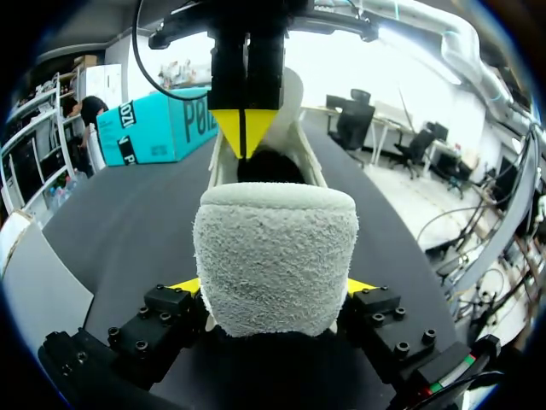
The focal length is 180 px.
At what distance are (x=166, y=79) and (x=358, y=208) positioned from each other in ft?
12.263

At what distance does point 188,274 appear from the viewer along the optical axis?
0.459 feet

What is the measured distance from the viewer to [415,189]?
6.754 ft

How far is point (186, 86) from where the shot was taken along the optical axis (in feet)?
7.178

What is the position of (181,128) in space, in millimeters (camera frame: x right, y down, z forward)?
(-200, -175, 322)

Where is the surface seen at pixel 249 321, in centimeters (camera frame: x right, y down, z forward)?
(-1.0, 4.3, 6.0)

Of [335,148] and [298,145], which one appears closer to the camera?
[298,145]

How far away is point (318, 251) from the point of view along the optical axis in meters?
0.054

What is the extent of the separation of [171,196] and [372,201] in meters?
0.309

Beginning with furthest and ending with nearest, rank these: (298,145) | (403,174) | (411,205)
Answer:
(403,174)
(411,205)
(298,145)

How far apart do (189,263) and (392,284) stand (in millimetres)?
196

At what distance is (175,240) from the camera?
170 millimetres

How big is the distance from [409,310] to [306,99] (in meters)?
3.164

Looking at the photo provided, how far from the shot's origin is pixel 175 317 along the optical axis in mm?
57

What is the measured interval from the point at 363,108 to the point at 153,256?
230.1 cm

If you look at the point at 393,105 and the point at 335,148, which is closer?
the point at 335,148

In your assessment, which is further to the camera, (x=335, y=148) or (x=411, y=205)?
(x=411, y=205)

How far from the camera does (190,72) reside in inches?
85.52

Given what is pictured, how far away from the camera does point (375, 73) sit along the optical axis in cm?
217.7

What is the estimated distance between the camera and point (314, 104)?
99.56 inches

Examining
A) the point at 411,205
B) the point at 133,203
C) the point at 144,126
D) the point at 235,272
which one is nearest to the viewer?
the point at 235,272

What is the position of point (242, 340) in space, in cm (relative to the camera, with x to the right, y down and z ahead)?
(-1.4, 5.6, 6.2)

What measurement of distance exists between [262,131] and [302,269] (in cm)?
8.3
